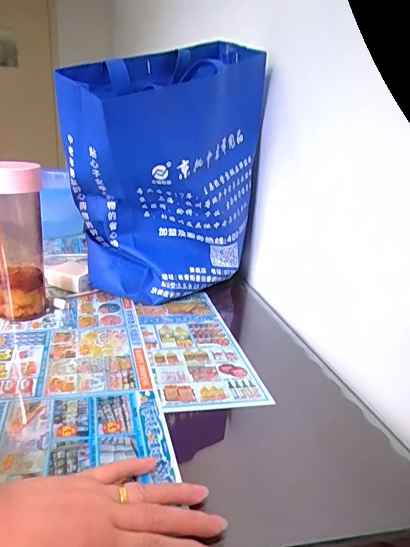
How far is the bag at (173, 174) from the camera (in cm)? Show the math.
Edges: (158, 52), (158, 305)
Real size ≈ 36.5 cm
Apparent size = 305 - 52 = 253 px
Focal length ≈ 420 px
Distance = focal length · real size / apparent size = 420 · 36.5 / 253 = 60.6 cm
